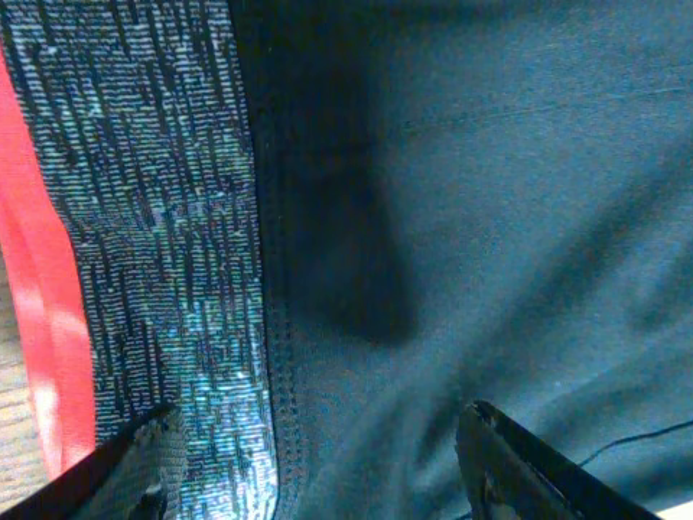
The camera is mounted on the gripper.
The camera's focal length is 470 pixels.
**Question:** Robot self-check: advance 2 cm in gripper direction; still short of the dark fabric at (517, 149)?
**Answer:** yes

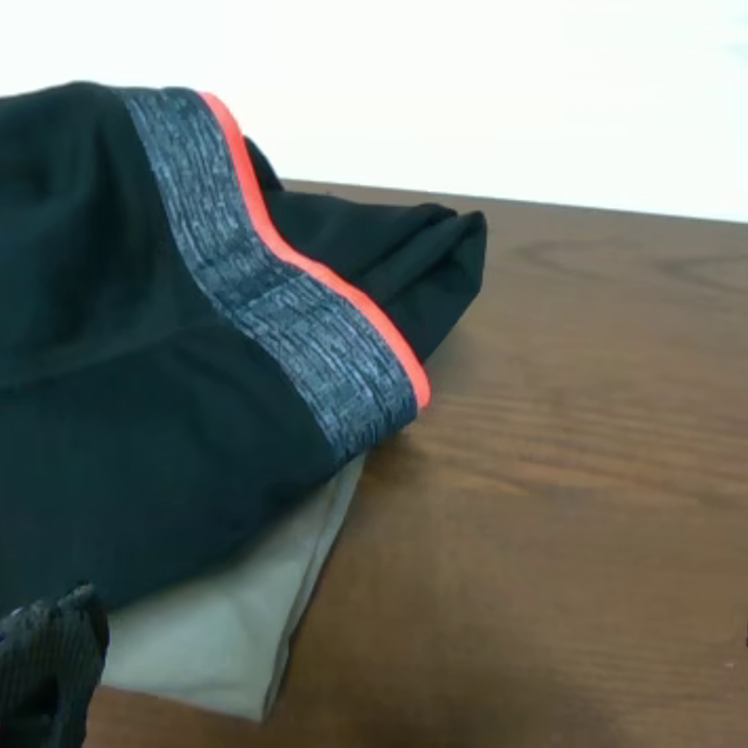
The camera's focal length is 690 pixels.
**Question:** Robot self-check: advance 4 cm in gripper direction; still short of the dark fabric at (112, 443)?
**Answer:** yes

